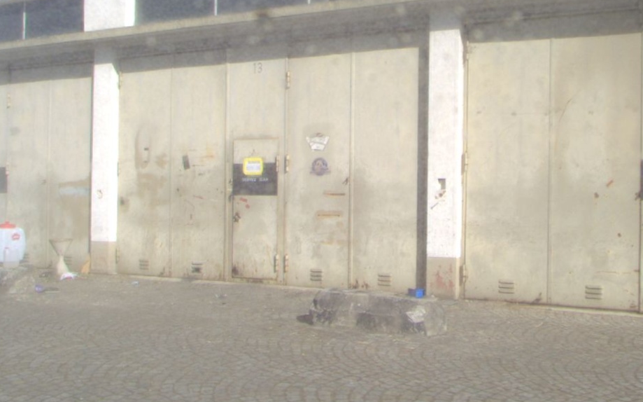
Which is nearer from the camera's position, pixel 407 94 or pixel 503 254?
pixel 503 254

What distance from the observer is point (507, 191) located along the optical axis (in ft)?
29.0

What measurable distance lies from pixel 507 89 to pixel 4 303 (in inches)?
275

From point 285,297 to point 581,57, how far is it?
497 cm

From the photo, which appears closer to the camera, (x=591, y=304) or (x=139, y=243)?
(x=591, y=304)

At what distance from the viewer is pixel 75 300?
371 inches

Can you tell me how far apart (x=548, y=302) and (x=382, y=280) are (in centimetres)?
226

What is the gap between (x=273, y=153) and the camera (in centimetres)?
1044

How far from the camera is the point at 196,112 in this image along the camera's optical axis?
36.3 feet

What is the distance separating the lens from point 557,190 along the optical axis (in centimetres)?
856

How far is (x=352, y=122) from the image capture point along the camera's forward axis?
9845mm

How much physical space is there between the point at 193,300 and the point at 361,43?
417 centimetres

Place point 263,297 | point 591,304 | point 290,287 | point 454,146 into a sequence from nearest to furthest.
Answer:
point 591,304, point 454,146, point 263,297, point 290,287

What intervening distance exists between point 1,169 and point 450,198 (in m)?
8.74

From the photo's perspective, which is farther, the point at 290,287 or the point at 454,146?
the point at 290,287

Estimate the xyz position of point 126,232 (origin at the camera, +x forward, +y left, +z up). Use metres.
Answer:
(11.71, 3.29, -0.51)

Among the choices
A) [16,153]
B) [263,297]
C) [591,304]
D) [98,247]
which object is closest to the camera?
[591,304]

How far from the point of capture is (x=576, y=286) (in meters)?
8.47

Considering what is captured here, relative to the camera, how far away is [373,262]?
9.68 metres

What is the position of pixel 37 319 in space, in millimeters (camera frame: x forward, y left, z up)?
(7868, 3199, -1281)

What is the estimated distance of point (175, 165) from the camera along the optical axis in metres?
11.3

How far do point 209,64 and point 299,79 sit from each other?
65.9 inches

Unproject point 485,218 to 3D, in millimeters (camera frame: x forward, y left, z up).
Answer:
(8993, -2164, -219)
